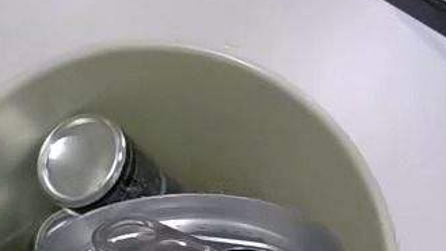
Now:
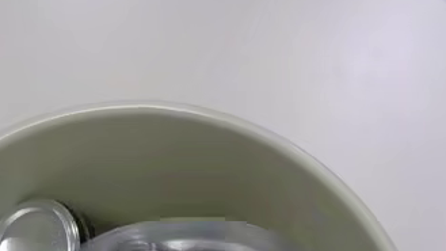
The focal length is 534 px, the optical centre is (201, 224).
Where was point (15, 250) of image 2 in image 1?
[69, 149]
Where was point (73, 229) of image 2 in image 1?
[122, 140]
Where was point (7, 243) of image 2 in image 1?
[62, 142]
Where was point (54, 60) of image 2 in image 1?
[68, 29]
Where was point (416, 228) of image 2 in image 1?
hidden
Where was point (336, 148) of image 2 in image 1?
hidden
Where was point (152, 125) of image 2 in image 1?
[193, 62]
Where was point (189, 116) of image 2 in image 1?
[224, 58]
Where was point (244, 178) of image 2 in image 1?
[259, 117]
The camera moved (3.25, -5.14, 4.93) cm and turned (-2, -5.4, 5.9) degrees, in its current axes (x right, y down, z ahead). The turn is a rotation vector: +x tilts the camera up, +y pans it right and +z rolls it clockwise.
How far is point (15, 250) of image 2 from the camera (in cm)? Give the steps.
Match in image 1: (69, 149)
Lens distortion: small
Corrected for the turn = (69, 149) rotated by (2, 5.4, -5.9) degrees = (113, 143)
Parallax in y = 143 − 250 = -107 px
Pixels from centre = 143 − 224 = -81 px
Depth = (focal length × move down − pixels from centre × move ahead) / parallax = (534 × (-5.14) − (-81) × 4.93) / (-107) = (-2744.76 − (-399.33)) / (-107) = -2345.43 / (-107) = 21.9 cm
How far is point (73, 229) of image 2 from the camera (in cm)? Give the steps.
Match in image 1: (122, 140)
Lens distortion: small
Corrected for the turn = (122, 140) rotated by (2, 5.4, -5.9) degrees = (163, 128)
Parallax in y = 128 − 229 = -101 px
Pixels from centre = 128 − 224 = -96 px
Depth = (focal length × move down − pixels from centre × move ahead) / parallax = (534 × (-5.14) − (-96) × 4.93) / (-101) = (-2744.76 − (-473.28)) / (-101) = -2271.48 / (-101) = 22.5 cm
